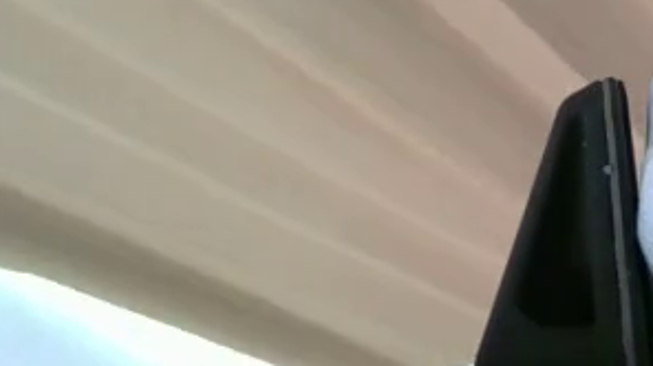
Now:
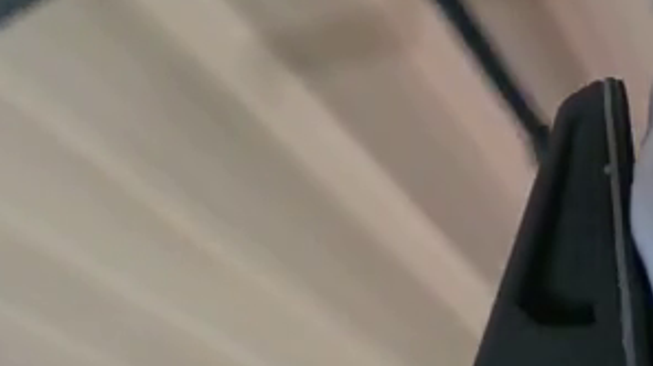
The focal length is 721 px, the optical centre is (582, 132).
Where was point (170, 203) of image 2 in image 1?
[350, 94]
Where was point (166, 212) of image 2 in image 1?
[347, 103]
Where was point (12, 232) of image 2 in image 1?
[219, 130]
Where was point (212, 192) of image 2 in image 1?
[387, 80]
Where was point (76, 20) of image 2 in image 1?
out of view
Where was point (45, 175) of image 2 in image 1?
[236, 74]
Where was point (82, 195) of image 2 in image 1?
[272, 91]
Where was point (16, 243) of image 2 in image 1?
[225, 140]
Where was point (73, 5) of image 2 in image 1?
out of view
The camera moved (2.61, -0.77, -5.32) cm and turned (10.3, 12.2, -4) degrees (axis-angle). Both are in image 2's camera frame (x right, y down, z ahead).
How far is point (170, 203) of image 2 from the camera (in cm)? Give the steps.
In image 1: (350, 94)
Lens distortion: small
Corrected for the turn = (350, 94) rotated by (-10.3, -12.2, 4) degrees = (162, 204)
Disparity in x = 162 - 170 = -8 px, too small to triangulate
Depth ≈ 74.4 cm
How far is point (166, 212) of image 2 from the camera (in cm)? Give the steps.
In image 1: (347, 103)
Lens distortion: small
Corrected for the turn = (347, 103) rotated by (-10.3, -12.2, 4) degrees = (157, 213)
Disparity in x = 157 - 166 = -9 px, too small to triangulate
Depth ≈ 74.9 cm
